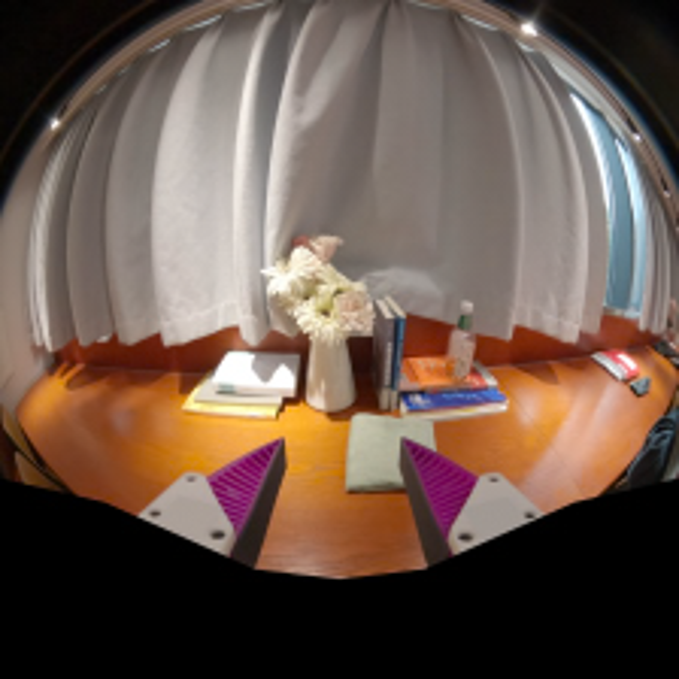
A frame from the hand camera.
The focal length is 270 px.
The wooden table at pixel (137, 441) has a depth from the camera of 48 cm.
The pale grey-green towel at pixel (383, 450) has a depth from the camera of 49 cm.
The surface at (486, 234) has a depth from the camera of 55 cm.
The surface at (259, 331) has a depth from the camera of 59 cm.
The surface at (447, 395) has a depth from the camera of 62 cm.
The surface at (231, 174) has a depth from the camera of 55 cm.
